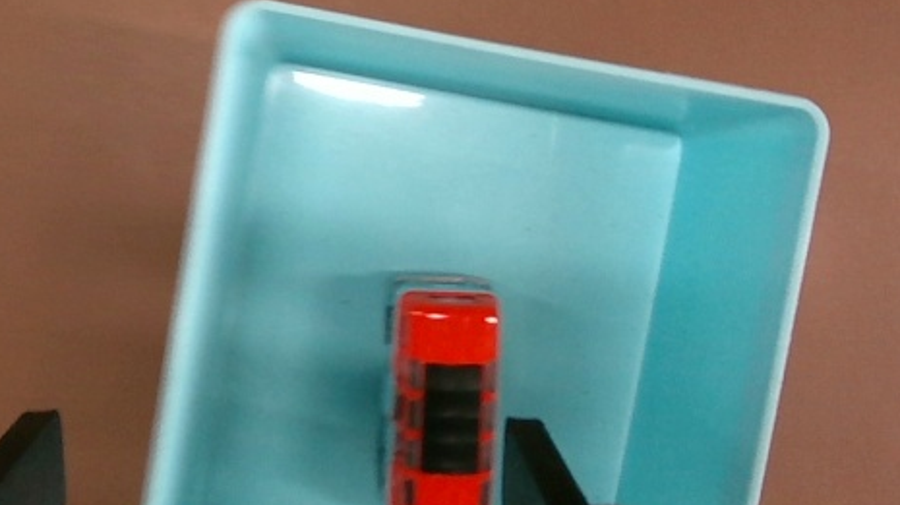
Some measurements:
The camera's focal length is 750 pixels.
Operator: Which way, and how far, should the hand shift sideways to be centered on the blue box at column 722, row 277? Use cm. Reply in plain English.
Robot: The left-right offset of the blue box at column 722, row 277 with respect to the end effector is 19 centimetres right.
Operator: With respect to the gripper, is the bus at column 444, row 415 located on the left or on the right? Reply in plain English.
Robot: In the photo, the bus at column 444, row 415 is found to the right of the gripper.
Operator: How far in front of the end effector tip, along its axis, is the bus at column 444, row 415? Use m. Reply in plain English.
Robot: Moving straight along its axis, the tool tip reaches the level of the bus at column 444, row 415 after 0.16 metres.
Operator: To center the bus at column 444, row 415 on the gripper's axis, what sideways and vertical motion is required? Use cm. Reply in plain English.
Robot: To center the bus at column 444, row 415 on the tool axis, the gripper moves 6 centimetres right and 7 centimetres down.
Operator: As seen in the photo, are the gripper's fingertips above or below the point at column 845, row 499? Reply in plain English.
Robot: In the photo, the gripper's fingertips are above the point at column 845, row 499.
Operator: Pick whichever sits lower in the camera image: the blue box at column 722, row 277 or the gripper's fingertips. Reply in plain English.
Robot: In the camera image, the gripper's fingertips appear lower than the blue box at column 722, row 277.
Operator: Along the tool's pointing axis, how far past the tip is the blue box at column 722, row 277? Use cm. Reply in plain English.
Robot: For the fingertips to be even with the blue box at column 722, row 277, the arm must advance 17 centimetres.
